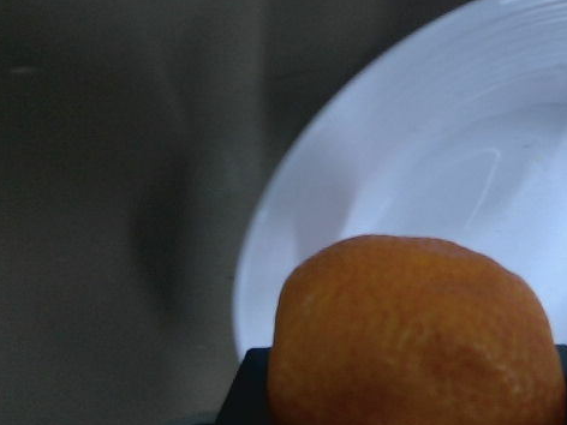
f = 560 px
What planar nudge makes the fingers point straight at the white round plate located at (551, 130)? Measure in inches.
right by 2.4 / up by 2.7
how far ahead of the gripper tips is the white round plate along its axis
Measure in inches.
2.3
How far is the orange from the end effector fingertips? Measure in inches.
2.1
